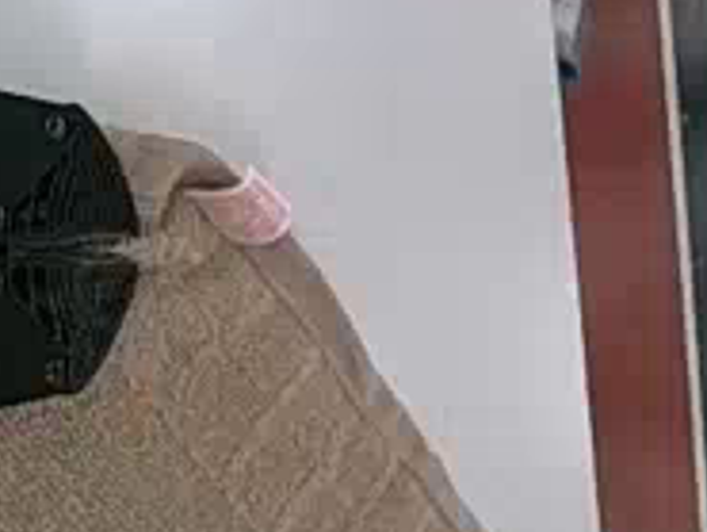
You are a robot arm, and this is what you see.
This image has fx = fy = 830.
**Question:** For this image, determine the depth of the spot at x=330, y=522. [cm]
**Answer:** I'd say 28.9 centimetres.

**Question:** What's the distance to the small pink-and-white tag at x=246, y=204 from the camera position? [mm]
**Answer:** The depth is 252 millimetres.

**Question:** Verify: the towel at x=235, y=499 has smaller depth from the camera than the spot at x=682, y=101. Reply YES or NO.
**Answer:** YES.

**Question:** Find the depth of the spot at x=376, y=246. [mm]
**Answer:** It's roughly 306 millimetres from the lens.

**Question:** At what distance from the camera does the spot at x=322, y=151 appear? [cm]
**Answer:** It's 28.7 centimetres away.

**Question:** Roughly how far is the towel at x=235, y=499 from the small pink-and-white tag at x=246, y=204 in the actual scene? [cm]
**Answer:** That's roughly 9.1 centimetres.

